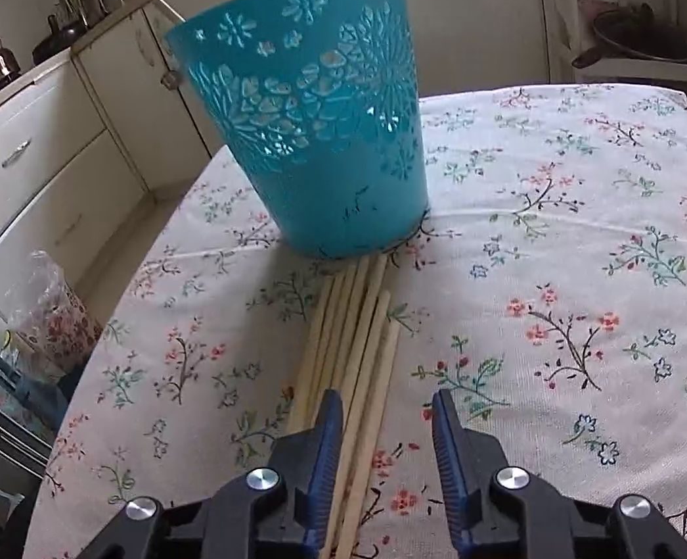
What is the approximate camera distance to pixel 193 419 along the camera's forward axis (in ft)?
0.610

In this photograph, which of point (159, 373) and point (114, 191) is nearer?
point (159, 373)

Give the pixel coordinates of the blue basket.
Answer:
(316, 121)

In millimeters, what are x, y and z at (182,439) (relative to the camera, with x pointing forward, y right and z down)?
(179, -82, 77)

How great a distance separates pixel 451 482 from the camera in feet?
0.254

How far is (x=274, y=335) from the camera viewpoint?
212mm

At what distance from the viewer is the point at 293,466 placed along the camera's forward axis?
0.084m

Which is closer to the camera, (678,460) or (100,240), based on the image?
(678,460)

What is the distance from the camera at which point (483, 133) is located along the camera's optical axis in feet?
0.989

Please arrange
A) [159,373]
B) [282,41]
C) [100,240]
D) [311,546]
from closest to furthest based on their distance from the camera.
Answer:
1. [311,546]
2. [282,41]
3. [159,373]
4. [100,240]

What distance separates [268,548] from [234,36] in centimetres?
17.2

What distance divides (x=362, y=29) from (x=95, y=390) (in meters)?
0.255

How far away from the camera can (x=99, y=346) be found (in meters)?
0.253

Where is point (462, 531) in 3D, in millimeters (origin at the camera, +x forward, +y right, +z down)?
(63, 21, 47)

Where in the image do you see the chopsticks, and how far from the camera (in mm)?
(356, 351), 183 mm

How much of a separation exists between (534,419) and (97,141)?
1.580 meters

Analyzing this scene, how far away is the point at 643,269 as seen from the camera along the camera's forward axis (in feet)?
0.539

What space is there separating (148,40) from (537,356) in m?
1.370

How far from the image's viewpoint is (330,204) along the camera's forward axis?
0.209 metres
